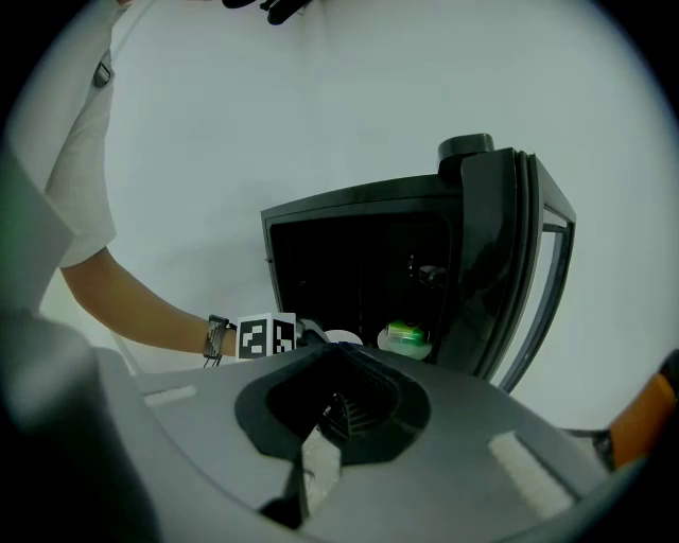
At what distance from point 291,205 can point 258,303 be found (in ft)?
1.63

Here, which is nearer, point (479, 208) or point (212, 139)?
point (479, 208)

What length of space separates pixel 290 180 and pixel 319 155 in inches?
7.29

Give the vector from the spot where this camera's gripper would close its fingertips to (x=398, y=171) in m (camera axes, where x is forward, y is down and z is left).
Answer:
(0.379, -0.386, -0.206)

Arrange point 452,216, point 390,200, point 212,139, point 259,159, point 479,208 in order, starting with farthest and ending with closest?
point 259,159 > point 212,139 > point 390,200 > point 452,216 > point 479,208

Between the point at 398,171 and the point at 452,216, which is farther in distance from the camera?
the point at 398,171

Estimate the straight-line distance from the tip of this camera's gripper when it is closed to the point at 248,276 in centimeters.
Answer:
56.8

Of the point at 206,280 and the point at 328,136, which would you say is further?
the point at 328,136

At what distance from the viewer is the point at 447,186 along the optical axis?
0.367 feet

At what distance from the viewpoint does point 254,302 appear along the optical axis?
589 millimetres

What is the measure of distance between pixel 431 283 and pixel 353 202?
0.441ft

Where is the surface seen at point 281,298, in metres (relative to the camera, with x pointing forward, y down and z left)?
(0.377, 0.075, 0.144)

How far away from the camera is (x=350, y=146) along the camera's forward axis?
558 millimetres

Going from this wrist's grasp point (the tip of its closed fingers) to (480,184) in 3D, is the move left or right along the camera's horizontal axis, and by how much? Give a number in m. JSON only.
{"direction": "right", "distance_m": 0.089}

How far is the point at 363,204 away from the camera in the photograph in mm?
171

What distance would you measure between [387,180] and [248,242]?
1.834 ft

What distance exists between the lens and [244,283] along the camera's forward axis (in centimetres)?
55.2

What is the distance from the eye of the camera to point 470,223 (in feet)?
0.28

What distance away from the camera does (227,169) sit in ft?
1.44

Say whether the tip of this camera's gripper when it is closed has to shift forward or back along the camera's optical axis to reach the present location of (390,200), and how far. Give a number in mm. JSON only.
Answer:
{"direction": "forward", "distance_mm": 44}

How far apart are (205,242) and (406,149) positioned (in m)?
0.74

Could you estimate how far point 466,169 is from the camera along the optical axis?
0.253ft

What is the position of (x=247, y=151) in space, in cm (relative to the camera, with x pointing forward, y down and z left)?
(47.0, -43.6, 34.4)

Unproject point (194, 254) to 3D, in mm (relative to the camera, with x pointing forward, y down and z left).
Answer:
(415, -46, 471)

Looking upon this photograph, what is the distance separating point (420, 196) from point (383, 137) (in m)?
0.53

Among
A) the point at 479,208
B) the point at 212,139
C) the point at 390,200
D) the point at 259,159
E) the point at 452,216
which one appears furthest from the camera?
the point at 259,159

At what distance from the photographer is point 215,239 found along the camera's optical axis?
1.511 feet
